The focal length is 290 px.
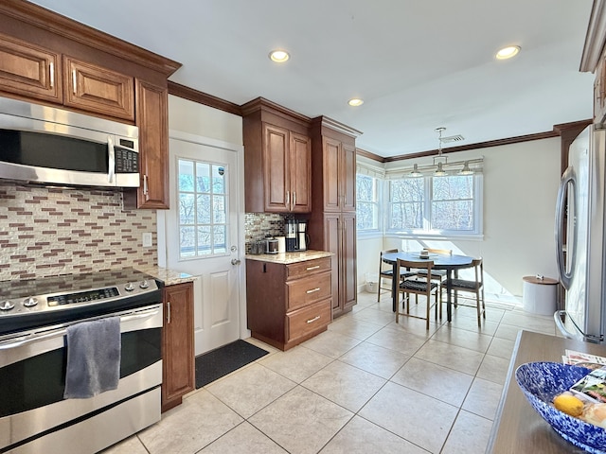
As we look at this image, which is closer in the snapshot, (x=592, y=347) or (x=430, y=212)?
(x=592, y=347)

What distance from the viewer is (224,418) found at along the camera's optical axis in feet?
6.41

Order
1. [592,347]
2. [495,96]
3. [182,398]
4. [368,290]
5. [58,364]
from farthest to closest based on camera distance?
[368,290] > [495,96] > [182,398] > [58,364] > [592,347]

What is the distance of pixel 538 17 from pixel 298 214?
2.77m

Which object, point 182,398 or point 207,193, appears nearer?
point 182,398

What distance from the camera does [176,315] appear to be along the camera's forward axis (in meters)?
2.03

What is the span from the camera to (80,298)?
1.56 meters

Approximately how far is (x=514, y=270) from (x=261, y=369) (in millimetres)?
4139

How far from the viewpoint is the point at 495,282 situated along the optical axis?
463 centimetres

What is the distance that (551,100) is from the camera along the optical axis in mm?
2996

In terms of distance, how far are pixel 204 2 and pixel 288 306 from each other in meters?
2.46

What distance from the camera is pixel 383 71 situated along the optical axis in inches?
93.8

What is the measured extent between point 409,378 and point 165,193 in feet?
8.17

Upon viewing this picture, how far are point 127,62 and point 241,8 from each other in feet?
3.22

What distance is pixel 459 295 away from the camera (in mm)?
4668

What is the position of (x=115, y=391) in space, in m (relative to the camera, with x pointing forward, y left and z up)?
(1.67, 1.08, -0.95)

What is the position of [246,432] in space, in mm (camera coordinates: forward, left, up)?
(1829, 355, -1298)

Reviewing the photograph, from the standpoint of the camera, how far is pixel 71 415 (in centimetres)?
153

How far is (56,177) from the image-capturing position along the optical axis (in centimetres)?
172

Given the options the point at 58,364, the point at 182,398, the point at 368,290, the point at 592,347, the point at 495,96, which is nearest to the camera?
the point at 592,347

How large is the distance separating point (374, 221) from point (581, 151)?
4013mm

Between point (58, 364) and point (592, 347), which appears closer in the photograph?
point (592, 347)

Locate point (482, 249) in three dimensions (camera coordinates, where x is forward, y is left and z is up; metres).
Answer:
(4.76, -2.94, -0.37)
